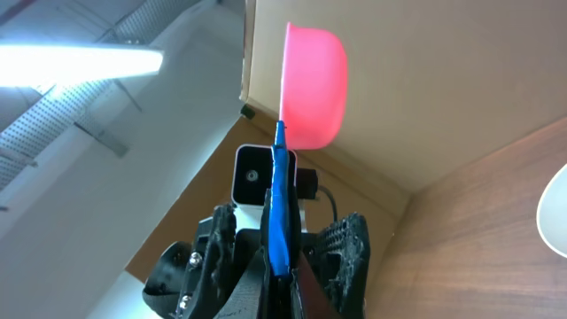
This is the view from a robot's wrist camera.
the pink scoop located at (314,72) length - 60 millimeters
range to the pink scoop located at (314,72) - 137 millimeters
